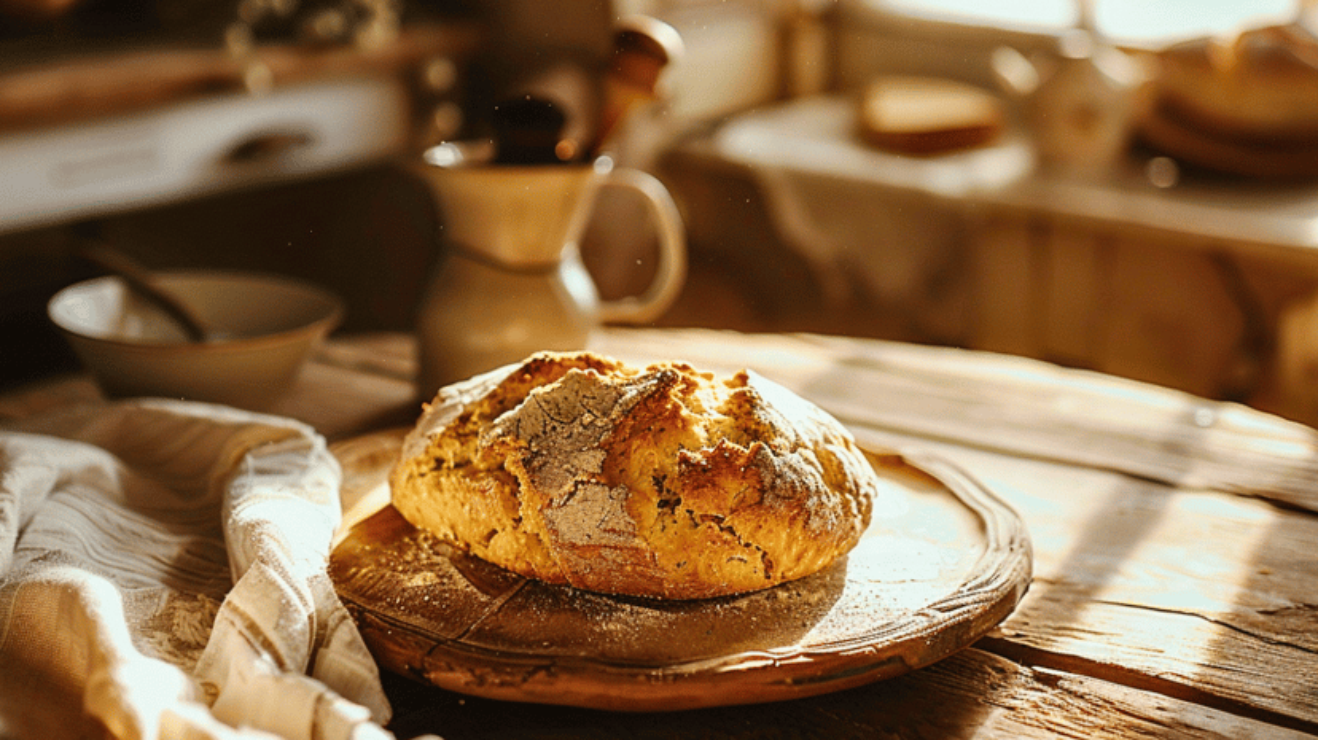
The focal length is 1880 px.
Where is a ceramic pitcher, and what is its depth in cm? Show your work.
Position in the image: (529, 263)
Endpoints: (417, 323), (666, 190)
Size in pixels = √((666 - 417)² + (323 - 190)²) = 282 px
Physical size ≈ 16.4 cm
Distance from the camera = focal length · physical size / size in pixels = 1880 · 16.4 / 282 = 109.3 cm
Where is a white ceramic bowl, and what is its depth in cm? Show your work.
Position in the image: (182, 363)
Endpoints: (64, 334), (341, 319)
Size in pixels = √((341 - 64)² + (334 - 319)²) = 277 px
Physical size ≈ 16.3 cm
Distance from the camera = focal length · physical size / size in pixels = 1880 · 16.3 / 277 = 110.6 cm
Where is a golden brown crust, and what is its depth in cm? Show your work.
Position in the image: (634, 478)
Endpoints: (405, 459), (873, 492)
Size in pixels = √((873 - 405)² + (492 - 459)²) = 469 px
Physical size ≈ 22.0 cm
Distance from the camera = focal length · physical size / size in pixels = 1880 · 22.0 / 469 = 88.2 cm
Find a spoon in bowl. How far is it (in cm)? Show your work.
Position in the image: (148, 290)
Endpoints: (86, 244), (215, 339)
Size in pixels = √((215 - 86)² + (339 - 244)²) = 160 px
Physical size ≈ 9.5 cm
Distance from the camera = focal length · physical size / size in pixels = 1880 · 9.5 / 160 = 111.6 cm
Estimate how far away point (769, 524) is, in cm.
86.3
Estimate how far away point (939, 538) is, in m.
0.931
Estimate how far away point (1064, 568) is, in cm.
95.5
